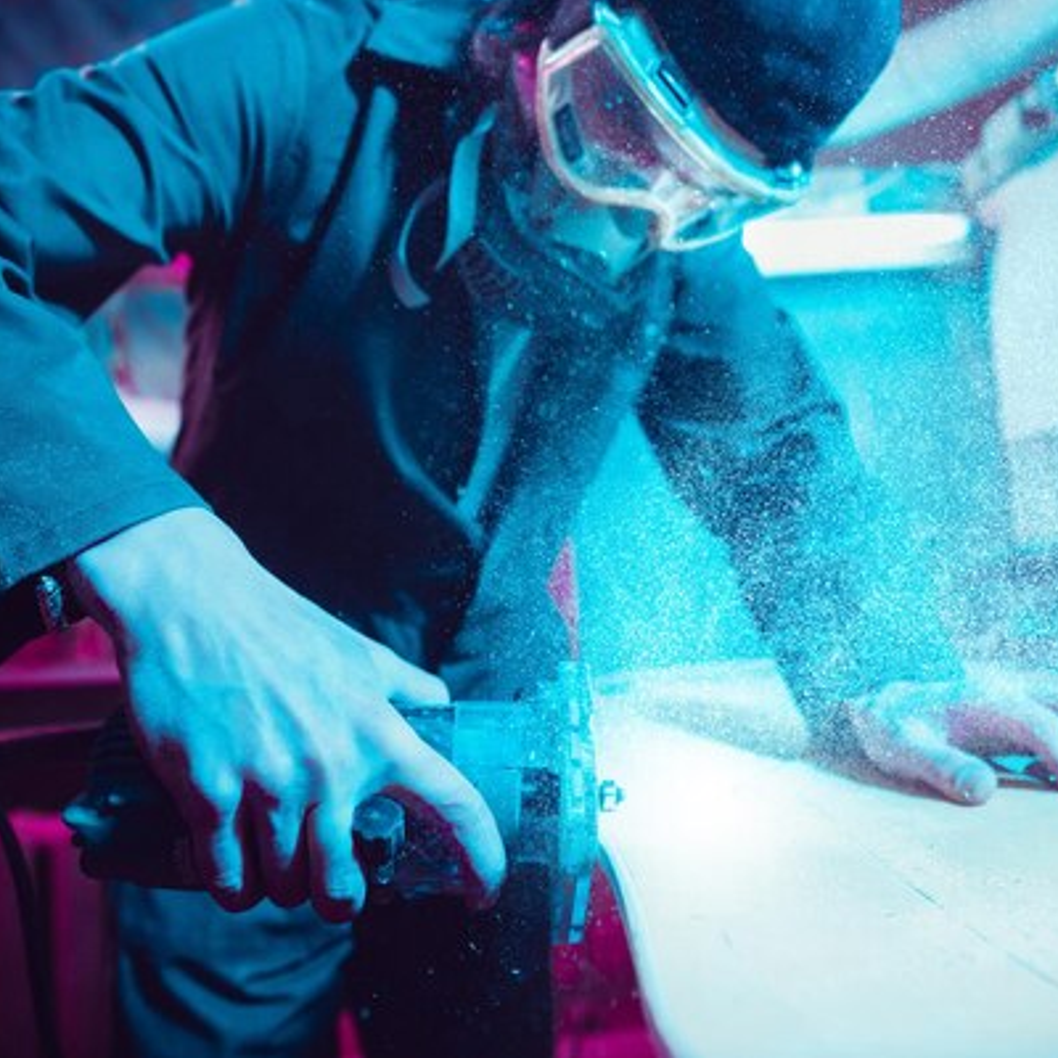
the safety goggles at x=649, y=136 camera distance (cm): 54.8
